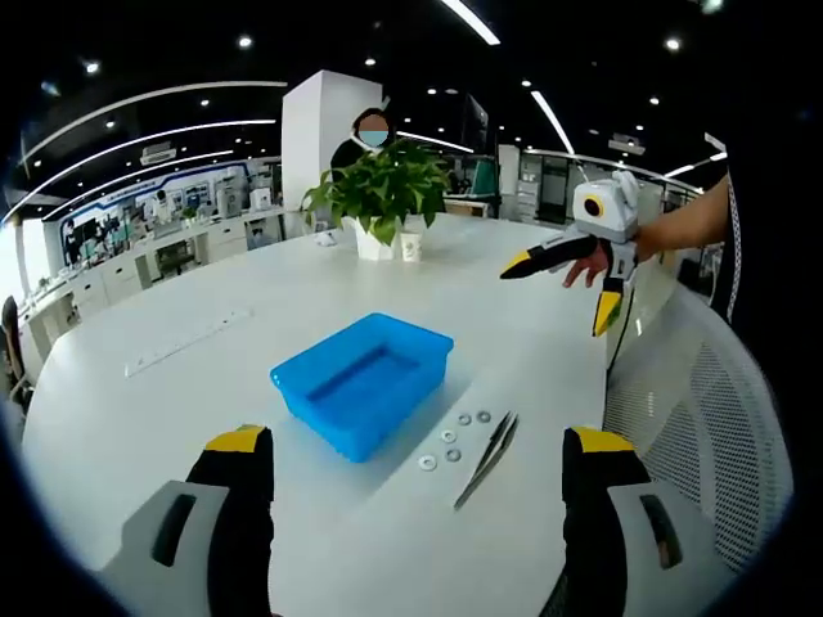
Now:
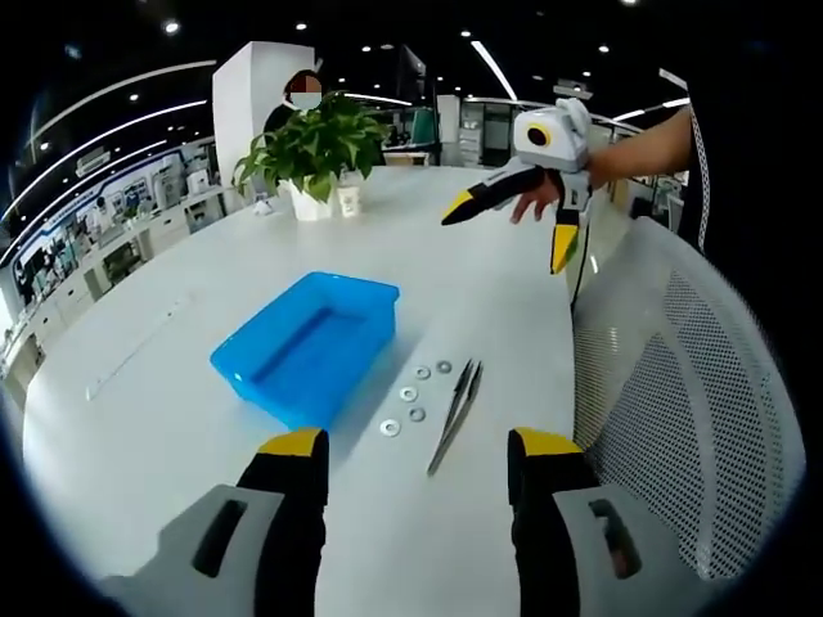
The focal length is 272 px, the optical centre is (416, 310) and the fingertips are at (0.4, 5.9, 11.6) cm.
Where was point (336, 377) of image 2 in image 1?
[388, 412]
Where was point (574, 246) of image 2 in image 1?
[616, 312]
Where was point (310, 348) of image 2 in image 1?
[364, 382]
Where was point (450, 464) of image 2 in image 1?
[476, 502]
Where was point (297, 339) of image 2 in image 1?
[353, 371]
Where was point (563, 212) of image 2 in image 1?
[610, 280]
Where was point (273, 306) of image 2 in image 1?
[335, 338]
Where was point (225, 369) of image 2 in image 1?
[283, 385]
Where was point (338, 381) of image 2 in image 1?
[389, 415]
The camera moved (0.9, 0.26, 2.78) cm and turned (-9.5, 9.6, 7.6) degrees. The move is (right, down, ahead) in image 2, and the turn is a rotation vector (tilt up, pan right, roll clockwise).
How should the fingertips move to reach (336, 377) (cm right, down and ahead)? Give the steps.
Same point in image 1: (388, 412)
Lens distortion: too large to triangulate
Depth by eye ≈ 20.1 cm
Right of the camera ≈ -6.3 cm
Down from the camera ≈ 5.2 cm
Offset = (right, down, depth) - fingertips = (-6.3, 5.2, 20.1) - (0.4, 5.9, 11.6) = (-6.7, -0.7, 8.5) cm
Between the fingers? no
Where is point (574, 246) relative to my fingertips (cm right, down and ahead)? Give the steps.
Same point in image 1: (616, 312)
Lens distortion: too large to triangulate
Depth by eye ≈ 25.0 cm
Right of the camera ≈ 16.8 cm
Down from the camera ≈ -6.9 cm
Offset = (right, down, depth) - fingertips = (16.8, -6.9, 25.0) - (0.4, 5.9, 11.6) = (16.4, -12.8, 13.4) cm
Between the fingers? no
